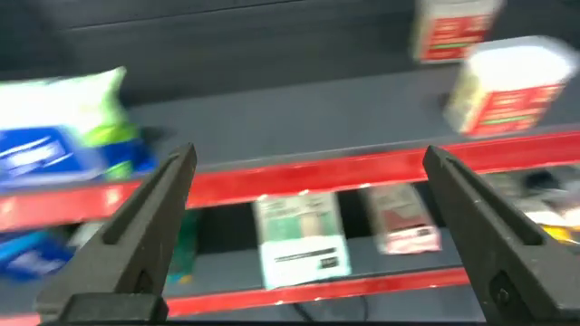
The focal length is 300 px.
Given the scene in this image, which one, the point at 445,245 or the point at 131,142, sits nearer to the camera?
the point at 131,142

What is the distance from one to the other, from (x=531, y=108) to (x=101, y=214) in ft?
1.56

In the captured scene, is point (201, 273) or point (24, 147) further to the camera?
point (201, 273)

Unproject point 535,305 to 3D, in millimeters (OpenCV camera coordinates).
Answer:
(58, 33, 71)

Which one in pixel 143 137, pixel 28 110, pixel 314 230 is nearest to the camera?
pixel 28 110

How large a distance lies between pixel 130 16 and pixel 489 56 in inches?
20.33

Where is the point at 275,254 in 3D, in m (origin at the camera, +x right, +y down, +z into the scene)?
(-0.031, 0.180, 0.623)

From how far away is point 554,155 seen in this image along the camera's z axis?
329 millimetres

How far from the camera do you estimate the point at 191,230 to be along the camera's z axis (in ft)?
2.23

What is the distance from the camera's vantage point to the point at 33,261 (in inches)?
26.26

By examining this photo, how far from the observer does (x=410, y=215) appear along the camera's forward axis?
0.67m

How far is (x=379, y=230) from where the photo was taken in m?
0.68

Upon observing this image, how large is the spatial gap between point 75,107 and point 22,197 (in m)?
0.15

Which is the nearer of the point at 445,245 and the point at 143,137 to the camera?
the point at 143,137

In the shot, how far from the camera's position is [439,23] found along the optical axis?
1.251 ft

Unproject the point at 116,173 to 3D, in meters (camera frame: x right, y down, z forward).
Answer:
(-0.190, 0.006, 0.323)

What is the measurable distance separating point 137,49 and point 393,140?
1.522ft

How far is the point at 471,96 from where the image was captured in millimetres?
299

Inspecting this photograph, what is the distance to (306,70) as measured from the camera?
17.72 inches

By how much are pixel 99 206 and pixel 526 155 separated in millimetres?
486

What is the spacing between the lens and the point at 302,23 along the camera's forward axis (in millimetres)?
511

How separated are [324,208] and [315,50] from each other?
328mm

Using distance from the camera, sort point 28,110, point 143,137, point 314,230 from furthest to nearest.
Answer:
point 314,230, point 143,137, point 28,110
